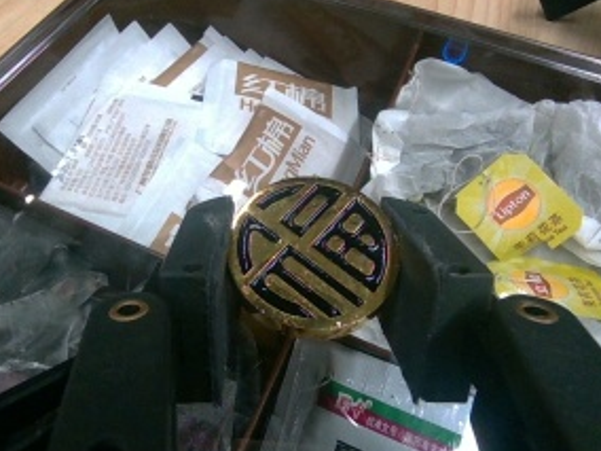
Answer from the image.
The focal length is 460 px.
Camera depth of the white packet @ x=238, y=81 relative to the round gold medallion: farther.
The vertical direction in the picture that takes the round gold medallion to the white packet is up.
